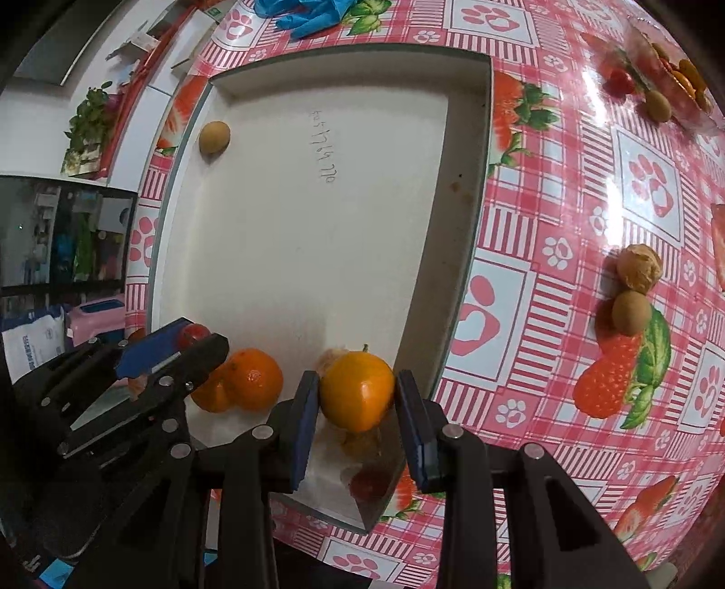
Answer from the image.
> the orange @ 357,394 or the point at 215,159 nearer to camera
The orange @ 357,394.
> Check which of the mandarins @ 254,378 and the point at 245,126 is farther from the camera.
The farther one is the point at 245,126.
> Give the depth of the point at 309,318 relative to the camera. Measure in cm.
The camera is 16.7 cm from the point at 309,318.
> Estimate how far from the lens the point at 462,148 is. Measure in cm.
I'd estimate 13.0 cm.
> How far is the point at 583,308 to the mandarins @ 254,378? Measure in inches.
I get 7.6 in.
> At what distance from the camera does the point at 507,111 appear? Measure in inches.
It's 4.7 in away.
